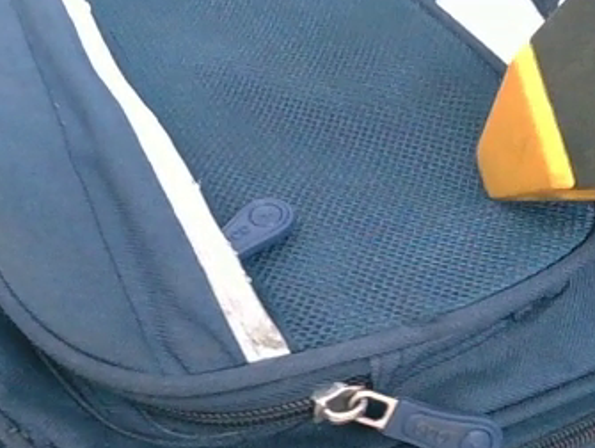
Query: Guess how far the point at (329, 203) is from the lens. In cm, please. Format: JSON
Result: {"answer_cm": 18}
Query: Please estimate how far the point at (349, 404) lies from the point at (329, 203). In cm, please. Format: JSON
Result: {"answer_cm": 5}
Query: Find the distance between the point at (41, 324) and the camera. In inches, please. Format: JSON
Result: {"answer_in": 6}
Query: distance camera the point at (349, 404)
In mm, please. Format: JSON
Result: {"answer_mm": 152}
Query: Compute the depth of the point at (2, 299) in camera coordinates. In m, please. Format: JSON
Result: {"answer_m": 0.17}
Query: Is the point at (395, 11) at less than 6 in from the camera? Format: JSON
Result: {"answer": false}
